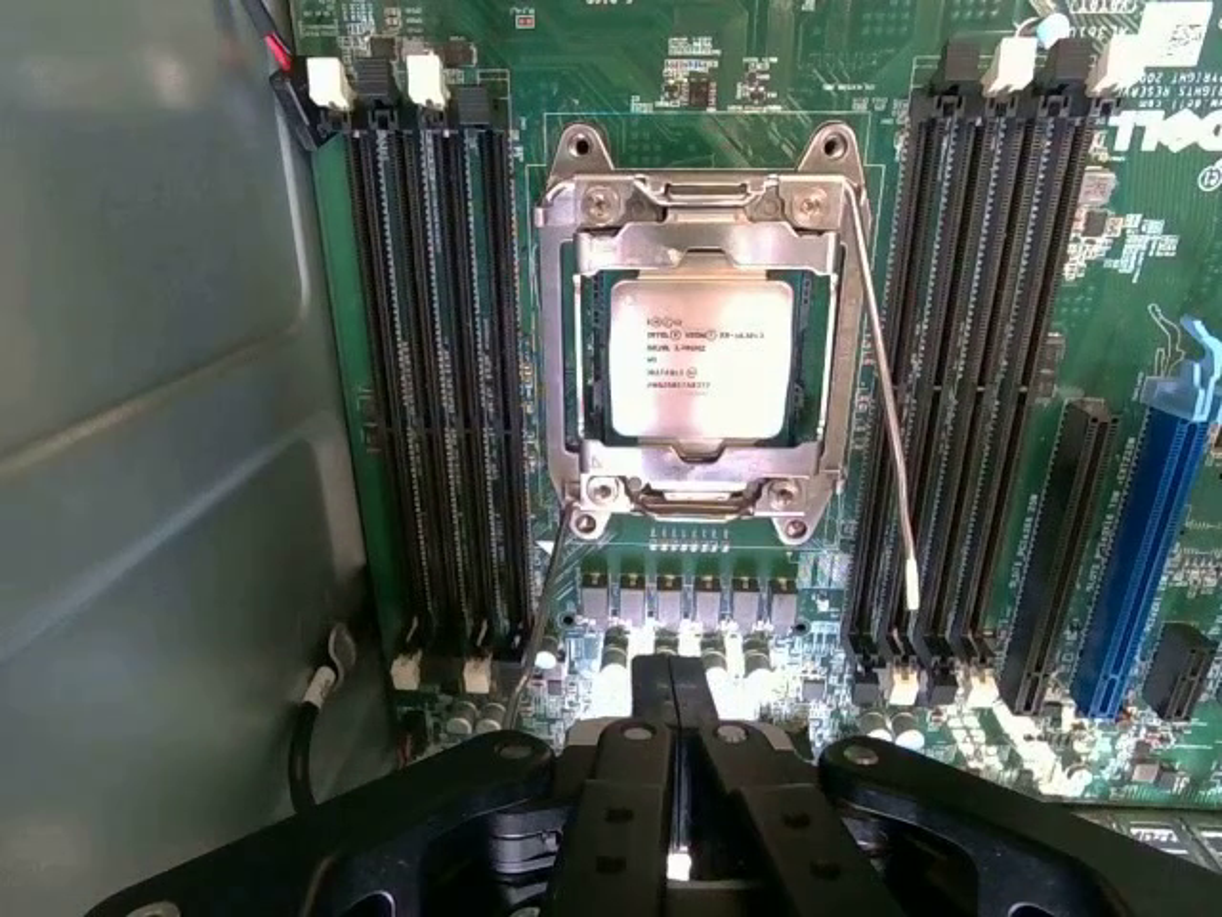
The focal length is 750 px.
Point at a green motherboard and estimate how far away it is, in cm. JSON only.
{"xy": [684, 85], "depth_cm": 16.4}
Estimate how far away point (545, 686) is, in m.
0.230
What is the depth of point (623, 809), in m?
0.086
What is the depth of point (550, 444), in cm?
19.7
